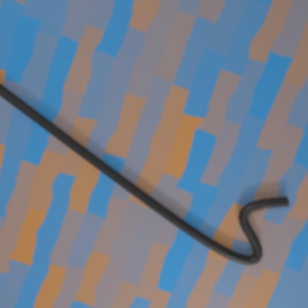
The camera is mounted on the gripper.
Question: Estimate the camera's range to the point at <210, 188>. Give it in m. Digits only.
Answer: 0.33

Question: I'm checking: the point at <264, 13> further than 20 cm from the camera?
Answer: Yes.

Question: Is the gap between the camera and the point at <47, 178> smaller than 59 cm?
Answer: Yes.

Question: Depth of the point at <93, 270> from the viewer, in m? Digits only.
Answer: 0.35

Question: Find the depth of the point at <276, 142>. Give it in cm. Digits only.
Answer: 32

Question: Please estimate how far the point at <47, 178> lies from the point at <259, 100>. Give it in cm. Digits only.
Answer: 15

